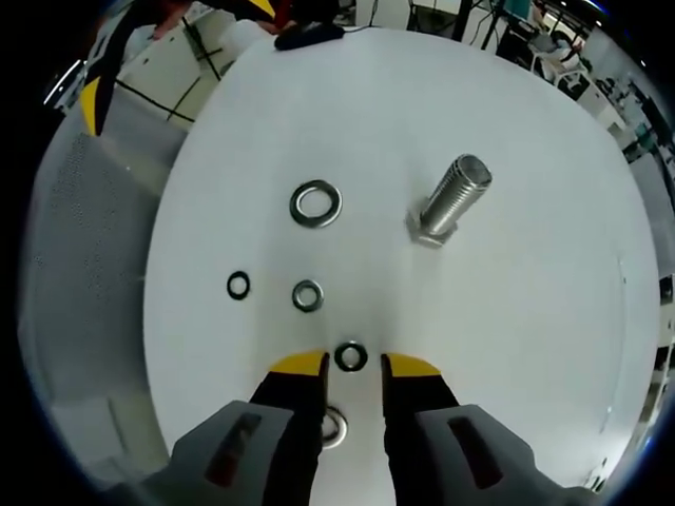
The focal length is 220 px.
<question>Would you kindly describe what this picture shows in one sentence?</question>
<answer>A gripper with yellow-tipped black fingers is positioned over a white table holding several ring-shaped washers and a metal bolt standing on its head.</answer>
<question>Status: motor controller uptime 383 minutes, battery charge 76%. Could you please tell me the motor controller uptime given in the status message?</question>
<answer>383 minutes</answer>
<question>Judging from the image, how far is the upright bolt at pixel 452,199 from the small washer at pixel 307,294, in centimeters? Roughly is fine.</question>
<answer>9 centimeters</answer>
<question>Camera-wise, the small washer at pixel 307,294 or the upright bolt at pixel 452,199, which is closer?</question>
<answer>The upright bolt</answer>
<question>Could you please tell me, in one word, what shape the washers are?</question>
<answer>Round</answer>
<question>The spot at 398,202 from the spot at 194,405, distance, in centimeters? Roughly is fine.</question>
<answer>21 centimeters</answer>
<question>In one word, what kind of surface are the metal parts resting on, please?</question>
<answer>Table</answer>
